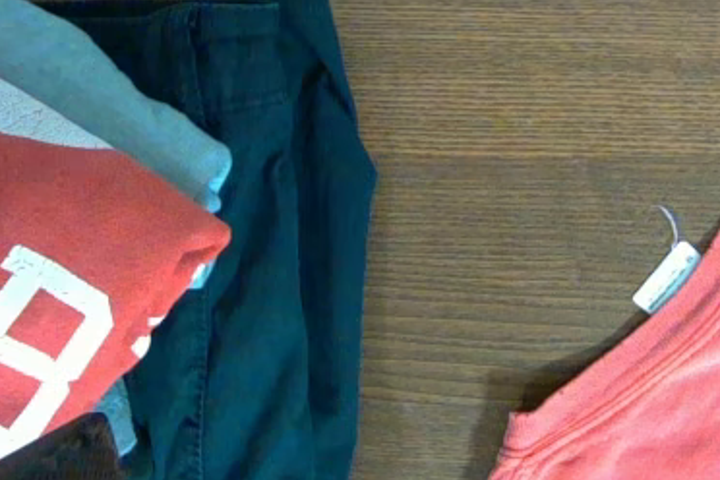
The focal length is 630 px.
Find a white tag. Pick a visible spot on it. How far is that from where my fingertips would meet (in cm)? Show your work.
Where the fingertips would meet: at (423, 444), depth ≈ 9.5 cm
White tag: at (678, 266), depth ≈ 25.3 cm
Ahead = object depth - fingertip depth = 25.3 - 9.5 = 15.8 cm
Right of the fingertips ≈ 10.1 cm
Down from the fingertips ≈ -1.6 cm
Straight-line distance = sqrt(ahead^2 + right^2 + down^2) = sqrt(15.8^2 + 10.1^2 + (-1.6)^2) = 18.8 cm
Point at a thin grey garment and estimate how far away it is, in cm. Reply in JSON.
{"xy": [2, 33], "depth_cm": 20.1}
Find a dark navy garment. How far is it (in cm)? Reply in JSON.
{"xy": [242, 382], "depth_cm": 22.3}
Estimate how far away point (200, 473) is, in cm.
21.7
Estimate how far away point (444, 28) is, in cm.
26.8
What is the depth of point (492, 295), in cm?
25.9
